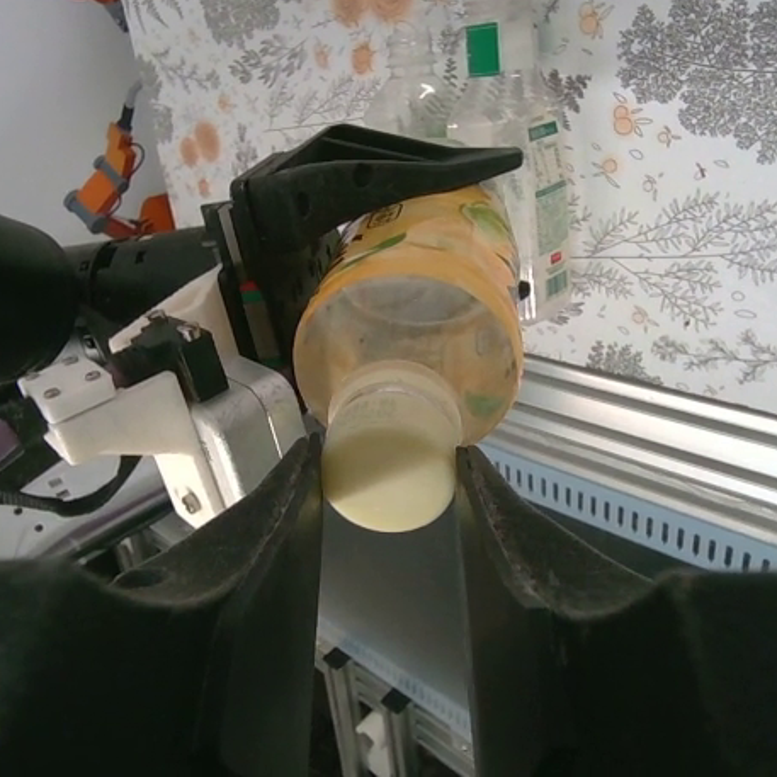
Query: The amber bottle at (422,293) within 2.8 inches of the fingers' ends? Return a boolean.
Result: True
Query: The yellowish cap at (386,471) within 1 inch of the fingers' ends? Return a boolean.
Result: True
